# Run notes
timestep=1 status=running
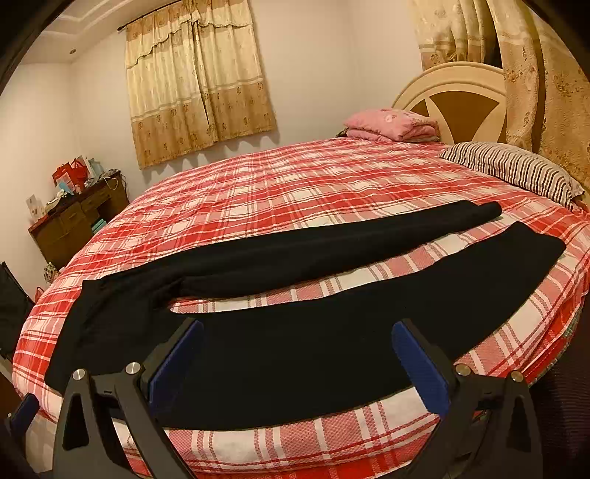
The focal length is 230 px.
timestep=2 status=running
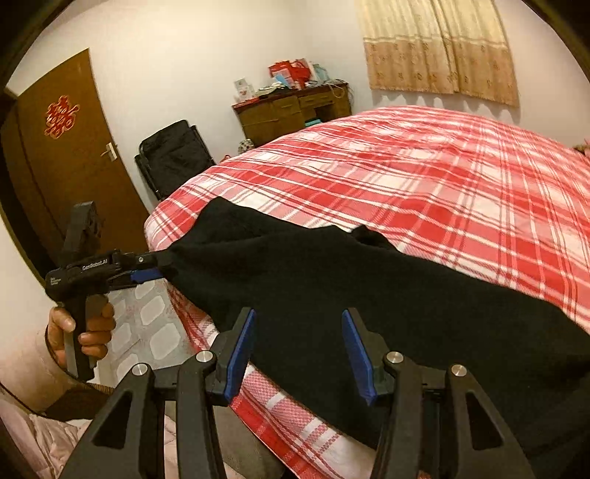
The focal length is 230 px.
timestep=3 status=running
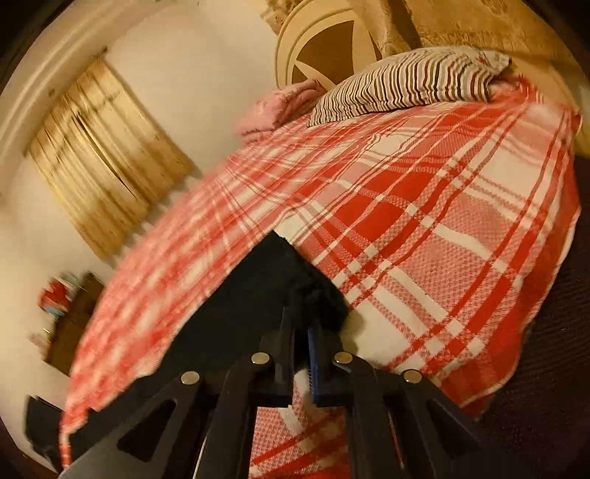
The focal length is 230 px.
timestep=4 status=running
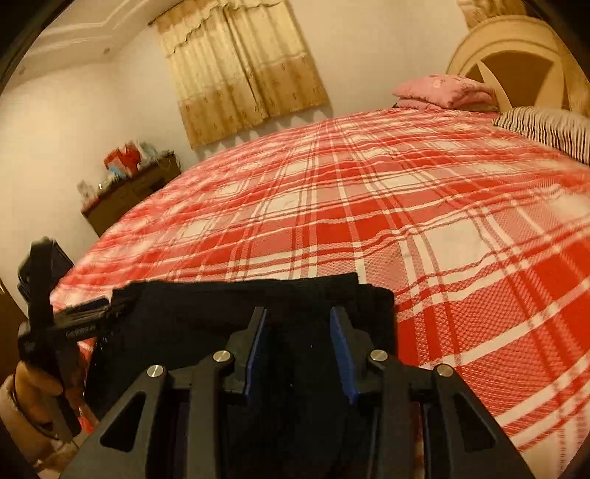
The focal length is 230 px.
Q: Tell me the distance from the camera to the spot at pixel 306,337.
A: about 4.7 inches
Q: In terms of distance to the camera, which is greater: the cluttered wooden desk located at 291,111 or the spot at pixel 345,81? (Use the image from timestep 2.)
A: the spot at pixel 345,81
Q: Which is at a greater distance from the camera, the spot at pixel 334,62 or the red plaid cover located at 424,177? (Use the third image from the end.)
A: the spot at pixel 334,62
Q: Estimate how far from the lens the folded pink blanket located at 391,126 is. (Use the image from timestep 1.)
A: about 40.3 inches
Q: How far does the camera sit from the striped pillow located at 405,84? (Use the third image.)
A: about 12.7 inches
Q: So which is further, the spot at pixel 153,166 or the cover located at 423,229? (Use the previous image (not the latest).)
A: the spot at pixel 153,166
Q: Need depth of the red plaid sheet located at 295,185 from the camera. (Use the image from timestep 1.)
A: about 24.2 inches
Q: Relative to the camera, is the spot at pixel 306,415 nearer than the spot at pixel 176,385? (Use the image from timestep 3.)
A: no
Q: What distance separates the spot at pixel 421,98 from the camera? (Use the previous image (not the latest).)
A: about 12.0 inches
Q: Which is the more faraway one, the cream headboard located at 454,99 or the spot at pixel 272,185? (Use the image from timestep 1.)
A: the cream headboard located at 454,99
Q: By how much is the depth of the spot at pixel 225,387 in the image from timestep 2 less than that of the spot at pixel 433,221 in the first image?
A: 10.5 inches
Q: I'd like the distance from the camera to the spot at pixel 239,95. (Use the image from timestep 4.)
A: about 69.1 inches
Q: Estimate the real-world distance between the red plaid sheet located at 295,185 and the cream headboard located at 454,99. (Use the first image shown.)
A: about 45.3 inches
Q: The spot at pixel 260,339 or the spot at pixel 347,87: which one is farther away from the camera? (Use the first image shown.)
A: the spot at pixel 347,87
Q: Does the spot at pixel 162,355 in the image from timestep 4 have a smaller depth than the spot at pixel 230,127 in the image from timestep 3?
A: yes
